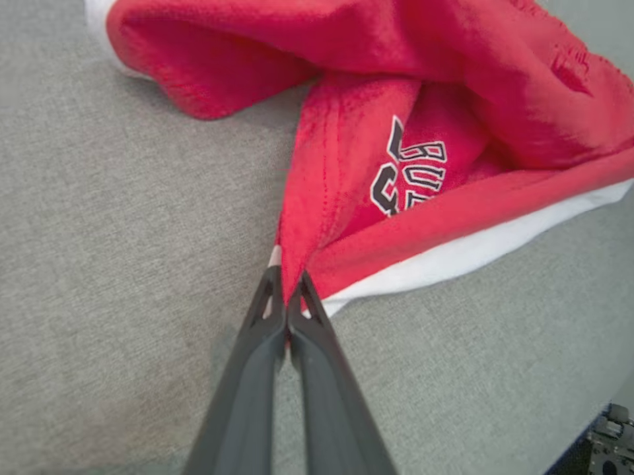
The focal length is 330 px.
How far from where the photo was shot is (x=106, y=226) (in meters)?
0.130

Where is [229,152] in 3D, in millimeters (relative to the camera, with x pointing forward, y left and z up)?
(155, 43, 41)

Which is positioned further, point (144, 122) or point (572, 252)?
point (572, 252)

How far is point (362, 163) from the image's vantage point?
0.394 ft

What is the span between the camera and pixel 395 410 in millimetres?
148

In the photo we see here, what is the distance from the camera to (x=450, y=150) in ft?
0.529

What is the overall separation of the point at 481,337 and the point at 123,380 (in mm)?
164

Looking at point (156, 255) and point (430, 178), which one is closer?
point (156, 255)

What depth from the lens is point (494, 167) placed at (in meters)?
0.177

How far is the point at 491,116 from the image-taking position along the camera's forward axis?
14.9 cm

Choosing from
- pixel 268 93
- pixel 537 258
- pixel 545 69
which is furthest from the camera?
pixel 537 258

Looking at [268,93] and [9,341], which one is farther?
[268,93]

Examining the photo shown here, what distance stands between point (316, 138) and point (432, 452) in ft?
0.479

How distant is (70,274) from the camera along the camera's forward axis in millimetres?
121

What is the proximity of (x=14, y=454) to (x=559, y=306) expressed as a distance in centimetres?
26.2

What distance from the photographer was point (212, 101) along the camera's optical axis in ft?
0.485

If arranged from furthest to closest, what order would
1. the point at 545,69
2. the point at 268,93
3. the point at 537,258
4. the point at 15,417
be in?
the point at 537,258, the point at 268,93, the point at 545,69, the point at 15,417

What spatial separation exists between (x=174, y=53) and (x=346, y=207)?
0.093m

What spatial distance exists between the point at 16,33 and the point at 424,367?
0.878 feet

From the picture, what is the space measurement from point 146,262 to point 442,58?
0.144 m

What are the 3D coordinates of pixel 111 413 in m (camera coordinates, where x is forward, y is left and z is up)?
(0.114, 0.075, -0.065)

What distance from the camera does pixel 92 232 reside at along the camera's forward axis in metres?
0.128

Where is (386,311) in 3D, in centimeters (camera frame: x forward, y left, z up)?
(15.8, -3.2, -3.5)
